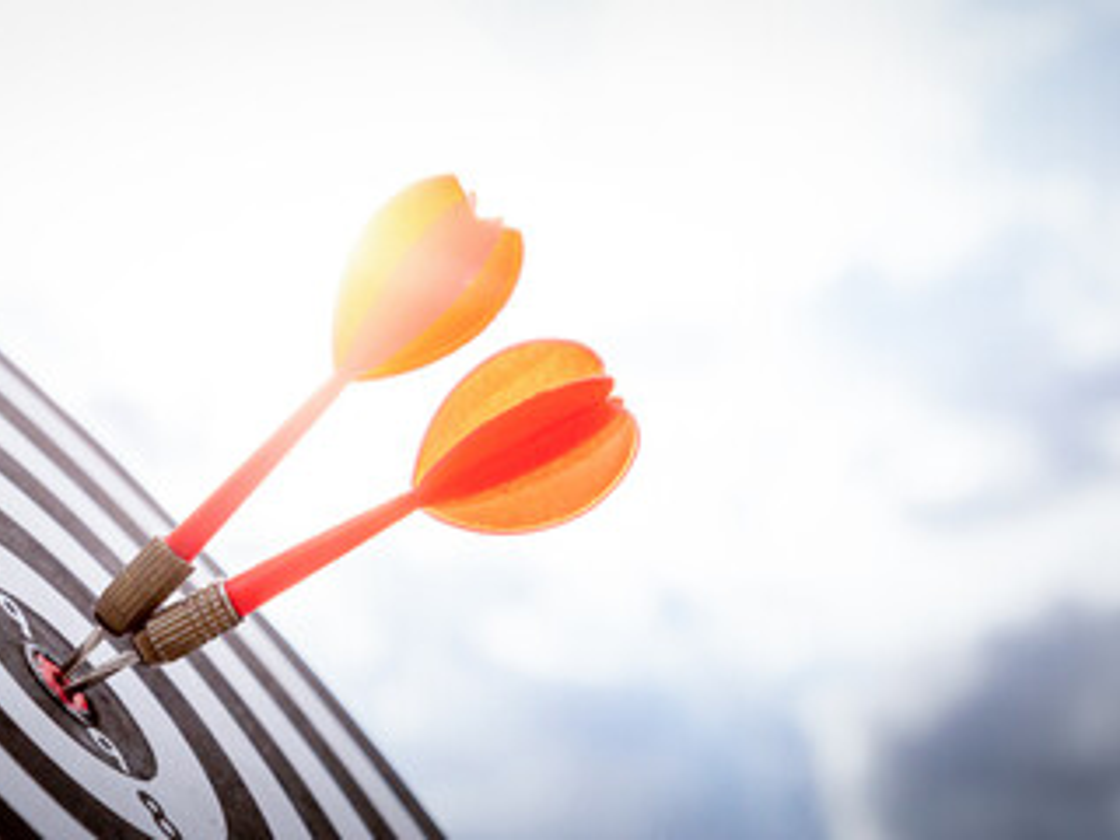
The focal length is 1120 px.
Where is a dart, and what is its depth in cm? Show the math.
Pixel: (460, 481)
Edge pixels: (68, 691), (614, 383)
Apparent span = √((614 − 68)² + (691 − 383)²) = 627 px
Actual span ≈ 11.0 cm
Distance = focal length × actual span ÷ apparent span = 1120 × 11.0 ÷ 627 = 19.6 cm
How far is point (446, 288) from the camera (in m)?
0.198
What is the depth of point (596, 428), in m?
0.195
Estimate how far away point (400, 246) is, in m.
0.197
